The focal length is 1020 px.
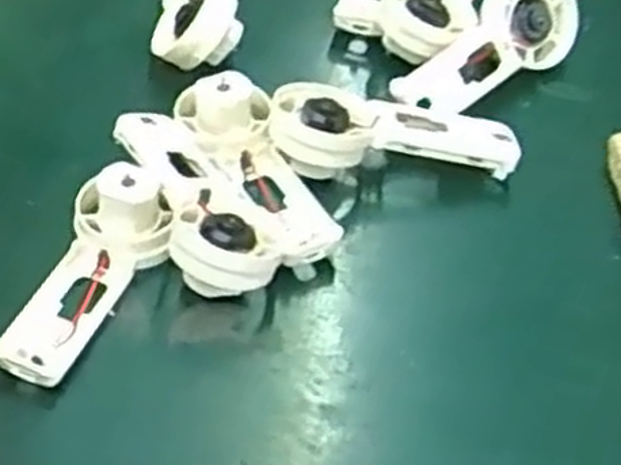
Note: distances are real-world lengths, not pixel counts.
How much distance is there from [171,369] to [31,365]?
4.7 cm

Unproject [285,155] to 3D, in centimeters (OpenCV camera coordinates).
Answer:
(-1.0, -2.8, 37.9)

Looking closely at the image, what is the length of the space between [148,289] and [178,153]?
0.176ft

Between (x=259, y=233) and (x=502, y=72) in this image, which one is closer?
(x=259, y=233)

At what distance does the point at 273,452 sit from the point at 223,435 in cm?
1.7

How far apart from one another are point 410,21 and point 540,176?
0.080m

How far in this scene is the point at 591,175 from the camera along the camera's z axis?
40.6cm

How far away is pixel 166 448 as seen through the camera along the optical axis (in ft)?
1.039

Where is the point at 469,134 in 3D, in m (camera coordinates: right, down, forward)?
(0.058, -0.036, 0.391)

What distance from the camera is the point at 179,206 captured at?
13.68 inches

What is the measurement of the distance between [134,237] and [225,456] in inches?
3.31

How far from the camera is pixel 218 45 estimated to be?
41.8cm

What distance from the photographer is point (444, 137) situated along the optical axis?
386mm

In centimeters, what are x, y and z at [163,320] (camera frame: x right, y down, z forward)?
(-5.1, 3.0, 34.7)

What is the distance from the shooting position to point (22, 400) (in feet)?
1.053

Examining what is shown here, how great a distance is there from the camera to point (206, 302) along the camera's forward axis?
35.1 centimetres

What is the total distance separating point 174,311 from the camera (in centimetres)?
35.0

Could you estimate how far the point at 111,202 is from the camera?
354 mm
